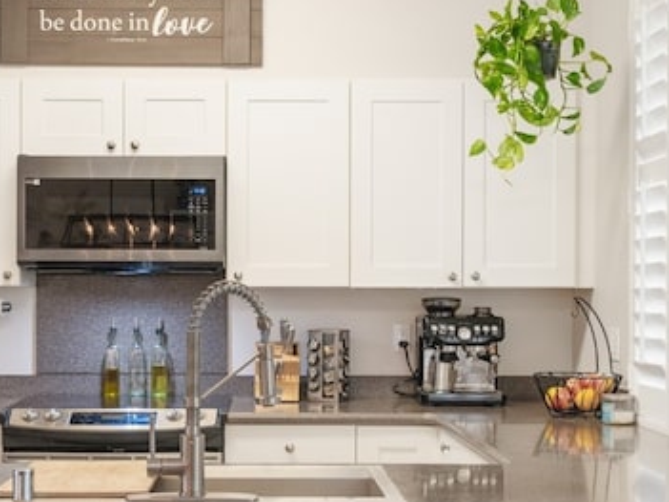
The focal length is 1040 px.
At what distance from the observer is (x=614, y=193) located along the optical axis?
11.7 ft

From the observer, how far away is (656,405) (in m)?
3.06

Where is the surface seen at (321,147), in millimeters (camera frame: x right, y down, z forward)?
(-51, -377, 3829)

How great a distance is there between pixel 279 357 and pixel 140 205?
2.45 feet

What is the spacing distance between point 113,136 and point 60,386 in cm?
103

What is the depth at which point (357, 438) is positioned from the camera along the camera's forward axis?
3549 mm

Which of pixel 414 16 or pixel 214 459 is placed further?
pixel 414 16

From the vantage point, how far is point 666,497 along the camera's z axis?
2004 millimetres

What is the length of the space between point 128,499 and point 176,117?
211 cm

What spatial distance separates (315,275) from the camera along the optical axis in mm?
3820

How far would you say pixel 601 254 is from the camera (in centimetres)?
375

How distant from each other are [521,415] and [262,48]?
5.57 ft

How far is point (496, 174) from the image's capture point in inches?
152

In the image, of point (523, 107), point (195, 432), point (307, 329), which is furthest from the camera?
point (307, 329)

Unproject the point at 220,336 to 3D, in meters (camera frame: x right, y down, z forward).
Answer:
(-0.45, 0.34, 4.09)

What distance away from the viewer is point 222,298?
409cm

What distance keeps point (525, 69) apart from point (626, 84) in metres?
0.43

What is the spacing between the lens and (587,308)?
3.95 metres

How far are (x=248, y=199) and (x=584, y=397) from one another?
1361 mm

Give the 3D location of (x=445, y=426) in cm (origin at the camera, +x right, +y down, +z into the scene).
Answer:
(36, 57, 340)

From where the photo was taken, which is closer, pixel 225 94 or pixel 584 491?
pixel 584 491

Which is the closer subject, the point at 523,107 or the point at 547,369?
the point at 523,107

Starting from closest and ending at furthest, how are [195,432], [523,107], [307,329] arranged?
[195,432], [523,107], [307,329]
